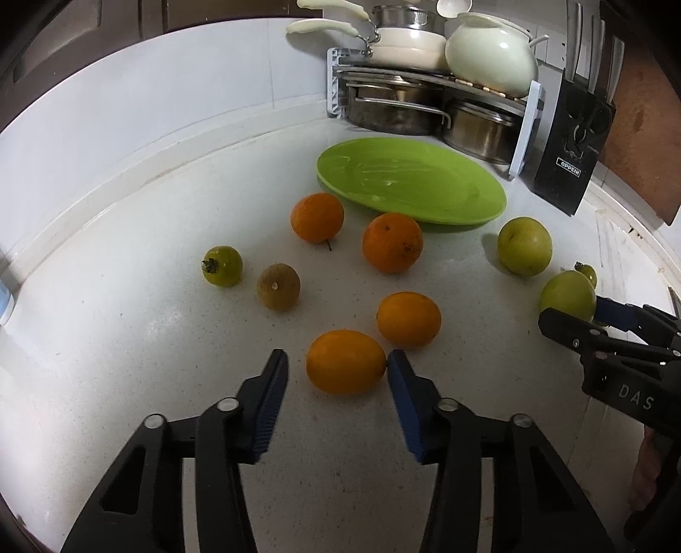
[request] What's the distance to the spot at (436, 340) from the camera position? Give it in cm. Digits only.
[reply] 14.9
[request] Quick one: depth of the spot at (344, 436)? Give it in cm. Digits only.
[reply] 11.4
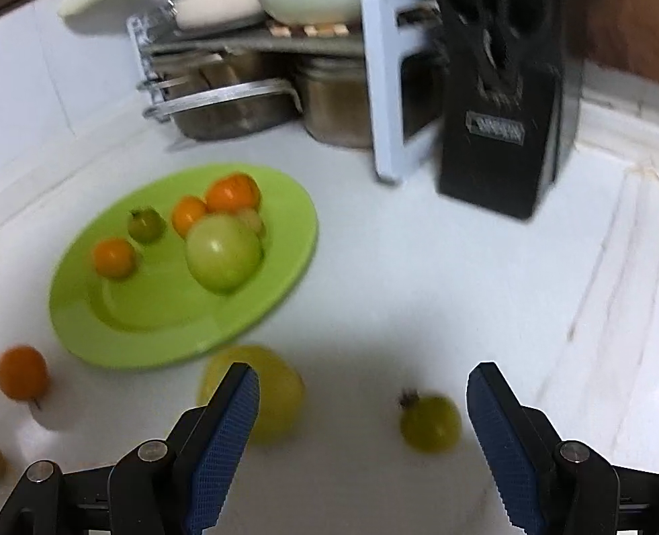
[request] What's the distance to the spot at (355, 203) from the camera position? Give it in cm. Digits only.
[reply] 33.1
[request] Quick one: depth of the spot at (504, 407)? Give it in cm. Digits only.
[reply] 8.8
